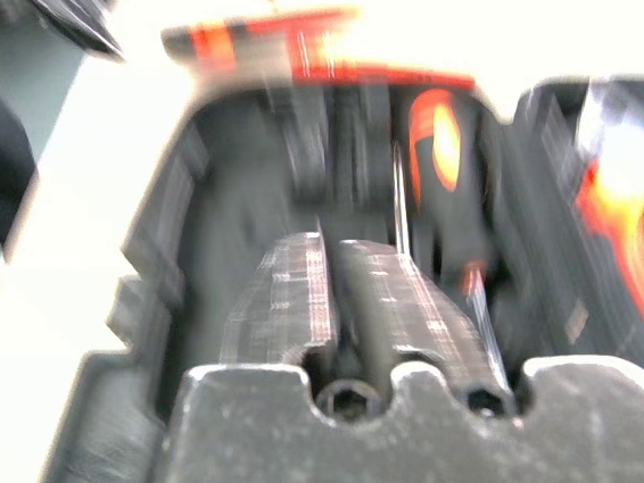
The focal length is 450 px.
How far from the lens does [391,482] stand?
0.118 feet

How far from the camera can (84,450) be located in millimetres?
106

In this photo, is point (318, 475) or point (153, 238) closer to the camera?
point (318, 475)

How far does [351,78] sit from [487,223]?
0.272ft

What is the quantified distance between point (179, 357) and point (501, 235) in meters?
0.102

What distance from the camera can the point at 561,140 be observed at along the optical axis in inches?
6.00

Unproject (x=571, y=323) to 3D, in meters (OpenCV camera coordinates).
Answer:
(0.063, 0.021, 0.116)

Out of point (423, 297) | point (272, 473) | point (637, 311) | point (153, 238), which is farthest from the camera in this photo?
point (153, 238)

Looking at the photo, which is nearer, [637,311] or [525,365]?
[525,365]

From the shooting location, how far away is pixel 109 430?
108 mm

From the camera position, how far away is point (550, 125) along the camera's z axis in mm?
156

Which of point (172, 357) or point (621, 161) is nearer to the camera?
point (172, 357)

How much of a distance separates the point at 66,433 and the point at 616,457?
0.124 metres

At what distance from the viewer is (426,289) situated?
67 millimetres

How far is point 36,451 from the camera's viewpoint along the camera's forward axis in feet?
0.457

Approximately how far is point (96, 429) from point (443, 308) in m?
0.095

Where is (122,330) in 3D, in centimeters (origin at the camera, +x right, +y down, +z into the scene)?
(-5.7, 2.5, 12.5)

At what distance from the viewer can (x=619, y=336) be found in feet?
0.358

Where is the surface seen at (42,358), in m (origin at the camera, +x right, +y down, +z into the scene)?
(-0.112, 0.047, 0.173)

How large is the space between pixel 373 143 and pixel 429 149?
0.84 inches

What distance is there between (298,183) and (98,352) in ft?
0.285

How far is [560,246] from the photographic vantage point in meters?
0.127

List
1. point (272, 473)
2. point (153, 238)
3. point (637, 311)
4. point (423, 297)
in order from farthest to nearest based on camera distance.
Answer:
point (153, 238) > point (637, 311) > point (423, 297) > point (272, 473)
